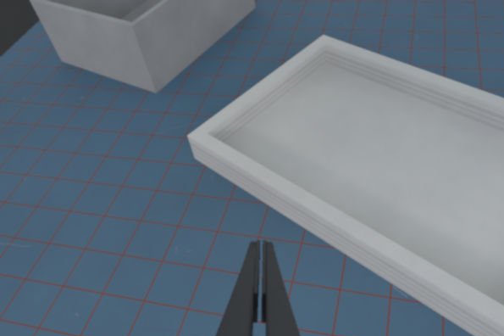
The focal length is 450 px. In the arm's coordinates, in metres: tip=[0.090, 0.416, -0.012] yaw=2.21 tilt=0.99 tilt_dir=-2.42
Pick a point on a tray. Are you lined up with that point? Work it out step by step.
Tray: at (400, 181)
Spot straight below the gripper: (277, 322)
Offset right in the picture ~ 0.064 m
Offset up in the picture ~ 0.073 m
Picture right, in the arm's axes = (cos(yaw), sin(yaw)) = (cos(2.21), sin(2.21)) = (-0.597, 0.803)
Picture up, in the arm's axes = (-sin(yaw), cos(yaw)) = (-0.803, -0.597)
Move = offset right * picture right + offset up * picture up = 0.064 * (-0.597, 0.803) + 0.073 * (-0.803, -0.597) = (-0.097, 0.008) m
New position = tip + move = (0.090, 0.416) + (-0.097, 0.008) = (-0.007, 0.424) m
Length of the move = sqrt((-0.097)**2 + 0.008**2) = 0.097 m
Lined up (within 0.02 m)? 0.097 >= 0.02, so no
